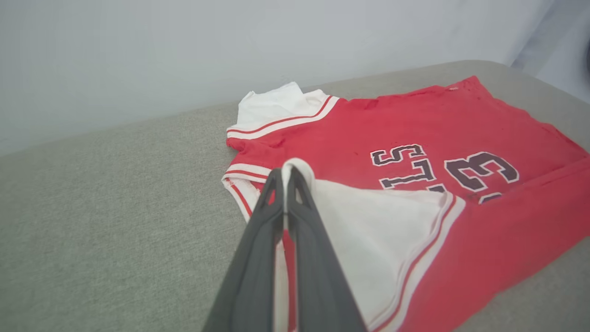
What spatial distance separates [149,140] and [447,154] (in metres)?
0.372

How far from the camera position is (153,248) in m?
0.180

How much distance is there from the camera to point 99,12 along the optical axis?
0.332 meters

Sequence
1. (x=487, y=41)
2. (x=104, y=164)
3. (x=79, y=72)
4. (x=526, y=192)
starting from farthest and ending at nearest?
(x=487, y=41), (x=79, y=72), (x=104, y=164), (x=526, y=192)

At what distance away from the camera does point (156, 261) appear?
0.173 metres

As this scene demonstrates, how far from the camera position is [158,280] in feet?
0.537

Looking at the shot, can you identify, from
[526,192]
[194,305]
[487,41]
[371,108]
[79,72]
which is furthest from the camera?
[487,41]

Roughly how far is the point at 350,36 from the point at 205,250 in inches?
21.59

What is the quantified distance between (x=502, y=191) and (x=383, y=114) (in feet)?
0.536

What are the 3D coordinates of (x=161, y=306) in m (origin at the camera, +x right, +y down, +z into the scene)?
(-0.095, 0.104, 0.152)

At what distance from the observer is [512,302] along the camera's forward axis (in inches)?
6.46

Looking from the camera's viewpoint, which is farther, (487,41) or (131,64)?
(487,41)

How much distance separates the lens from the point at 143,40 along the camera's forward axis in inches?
14.91

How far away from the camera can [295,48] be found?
0.498m

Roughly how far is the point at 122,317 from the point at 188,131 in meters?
0.215

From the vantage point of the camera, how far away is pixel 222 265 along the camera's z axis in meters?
0.173

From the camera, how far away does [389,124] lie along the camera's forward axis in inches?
12.04

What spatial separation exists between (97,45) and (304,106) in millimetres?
364

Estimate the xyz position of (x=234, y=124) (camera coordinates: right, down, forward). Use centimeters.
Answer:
(-8.4, -4.7, 31.1)

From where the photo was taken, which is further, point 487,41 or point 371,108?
point 487,41

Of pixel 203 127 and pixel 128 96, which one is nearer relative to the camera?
pixel 203 127

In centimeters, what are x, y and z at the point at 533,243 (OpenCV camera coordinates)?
(20.9, 7.5, 18.7)

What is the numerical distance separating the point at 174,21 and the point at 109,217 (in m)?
0.347
